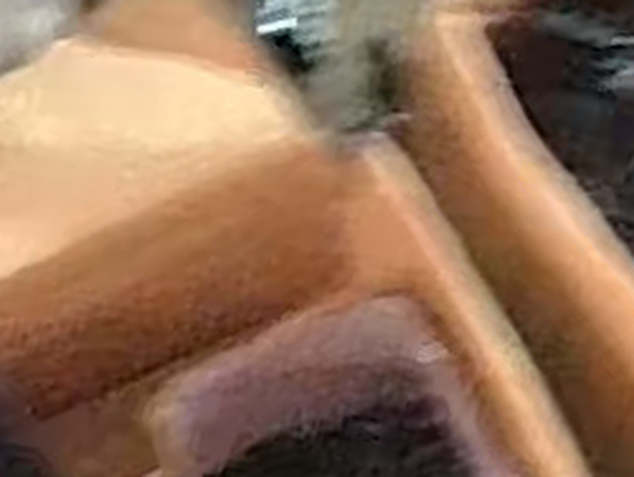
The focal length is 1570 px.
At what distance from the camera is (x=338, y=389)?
0.836 metres

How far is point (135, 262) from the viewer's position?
81.4 centimetres

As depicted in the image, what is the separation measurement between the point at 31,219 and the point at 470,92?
0.228 m

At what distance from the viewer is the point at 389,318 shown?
29.53 inches

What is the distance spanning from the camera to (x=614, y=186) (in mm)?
777

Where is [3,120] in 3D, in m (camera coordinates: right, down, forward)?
(-0.161, -0.060, 0.833)

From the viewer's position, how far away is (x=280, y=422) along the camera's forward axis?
826 mm

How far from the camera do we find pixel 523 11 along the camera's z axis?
0.813 m

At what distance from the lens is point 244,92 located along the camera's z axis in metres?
0.824

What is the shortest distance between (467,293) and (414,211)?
0.154 ft

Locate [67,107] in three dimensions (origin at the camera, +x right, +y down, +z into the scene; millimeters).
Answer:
(-128, -67, 827)

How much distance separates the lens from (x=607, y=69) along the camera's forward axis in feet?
2.641

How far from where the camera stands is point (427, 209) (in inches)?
29.82

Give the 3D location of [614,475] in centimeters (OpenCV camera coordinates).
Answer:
(14.6, 11.6, 75.7)

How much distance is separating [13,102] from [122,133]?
66mm
